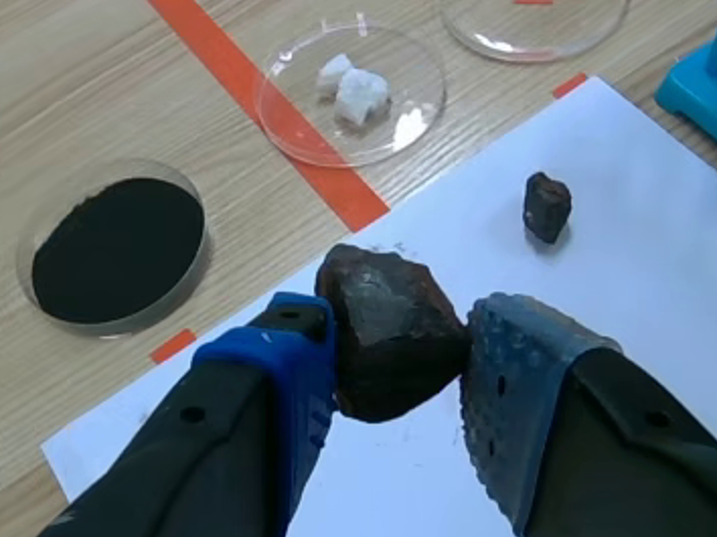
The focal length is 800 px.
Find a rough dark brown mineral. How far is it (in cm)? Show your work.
Pixel: (400, 333)
Endpoints: (379, 254), (411, 408)
Span in pixels = √((411 − 379)² + (408 − 254)²) = 157 px
Physical span ≈ 2.9 cm
Distance = focal length × physical span ÷ span in pixels = 800 × 2.9 ÷ 157 = 14.8 cm
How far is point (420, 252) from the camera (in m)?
0.34
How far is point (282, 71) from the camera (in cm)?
40.2
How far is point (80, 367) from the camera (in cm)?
34.2
